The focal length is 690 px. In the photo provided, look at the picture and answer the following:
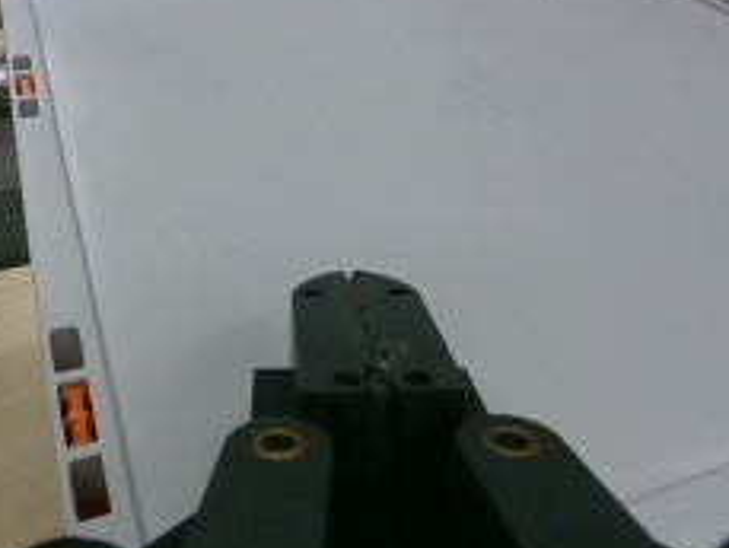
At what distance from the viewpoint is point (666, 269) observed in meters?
0.147

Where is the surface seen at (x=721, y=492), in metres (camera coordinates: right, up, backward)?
(0.045, -0.028, -0.091)

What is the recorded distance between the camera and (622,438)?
100 millimetres

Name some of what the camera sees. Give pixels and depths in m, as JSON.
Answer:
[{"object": "small orange latch", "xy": [74, 412], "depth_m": 0.084}, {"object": "white box", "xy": [514, 157], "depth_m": 0.185}]

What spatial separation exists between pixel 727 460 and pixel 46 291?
0.330 ft

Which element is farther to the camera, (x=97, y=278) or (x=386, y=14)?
(x=386, y=14)

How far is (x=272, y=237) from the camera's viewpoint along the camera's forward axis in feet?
0.479

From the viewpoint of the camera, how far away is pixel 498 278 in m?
0.139

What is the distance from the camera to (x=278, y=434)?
0.072m

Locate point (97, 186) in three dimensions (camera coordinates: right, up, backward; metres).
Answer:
(-0.062, 0.020, -0.155)

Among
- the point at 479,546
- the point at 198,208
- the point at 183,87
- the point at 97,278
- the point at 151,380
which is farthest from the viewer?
the point at 183,87

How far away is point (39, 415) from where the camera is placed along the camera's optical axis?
0.295 m

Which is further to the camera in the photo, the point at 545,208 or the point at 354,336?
the point at 545,208

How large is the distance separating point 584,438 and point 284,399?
0.043 meters

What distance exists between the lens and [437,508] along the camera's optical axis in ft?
0.258

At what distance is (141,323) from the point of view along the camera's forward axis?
110 mm

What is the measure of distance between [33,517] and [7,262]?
116.3 centimetres
